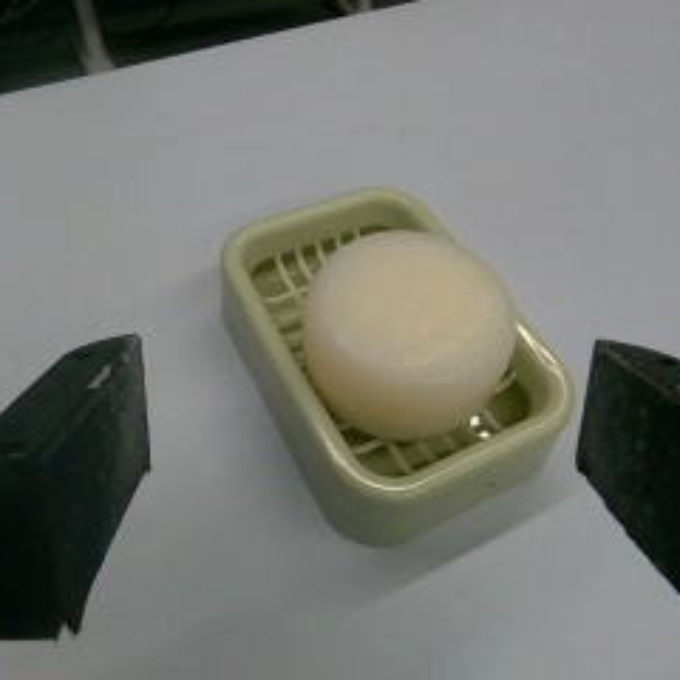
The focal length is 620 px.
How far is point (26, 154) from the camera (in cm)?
30.0
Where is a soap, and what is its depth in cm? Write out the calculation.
Position in the image: (409, 330)
Opposite edges: (301, 334), (514, 334)
Apparent size = 514 - 301 = 213 px
Physical size ≈ 6.4 cm
Depth = focal length × physical size / apparent size = 620 × 6.4 / 213 = 18.6 cm
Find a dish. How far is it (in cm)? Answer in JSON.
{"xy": [335, 477], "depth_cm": 17.8}
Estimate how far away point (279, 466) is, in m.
0.209
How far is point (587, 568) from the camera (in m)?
0.192
